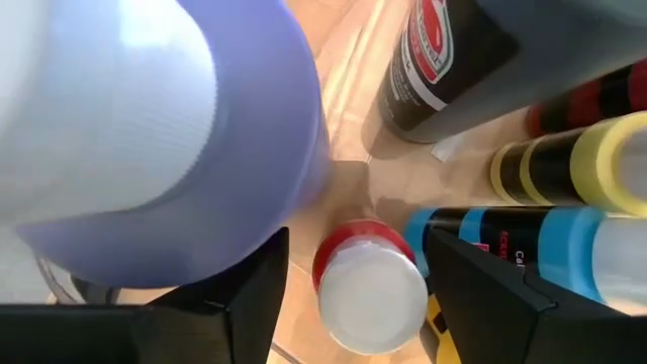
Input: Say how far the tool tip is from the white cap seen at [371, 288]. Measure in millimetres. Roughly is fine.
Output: Roughly 31 millimeters
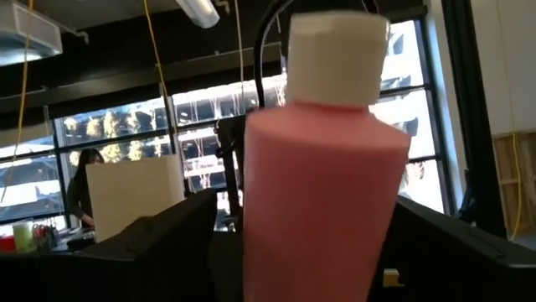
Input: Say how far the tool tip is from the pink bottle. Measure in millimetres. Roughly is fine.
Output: Roughly 50 millimeters
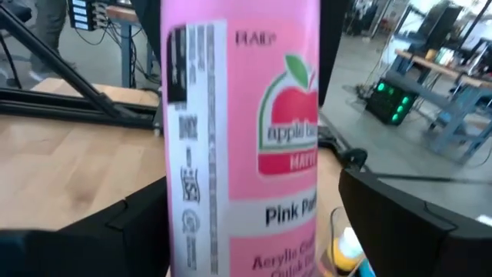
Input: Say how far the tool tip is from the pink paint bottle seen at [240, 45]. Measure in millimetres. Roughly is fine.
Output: Roughly 65 millimeters
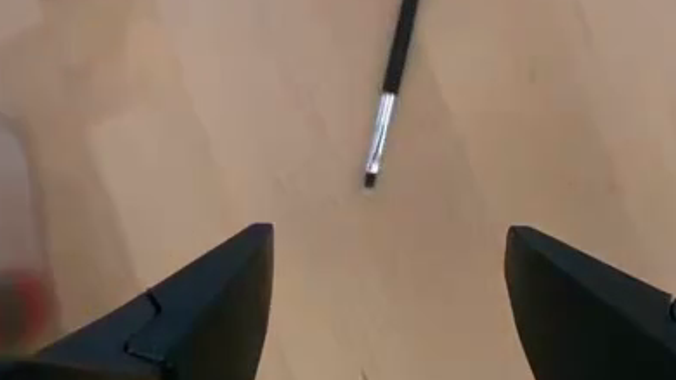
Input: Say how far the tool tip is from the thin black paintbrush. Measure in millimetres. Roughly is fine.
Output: Roughly 126 millimeters
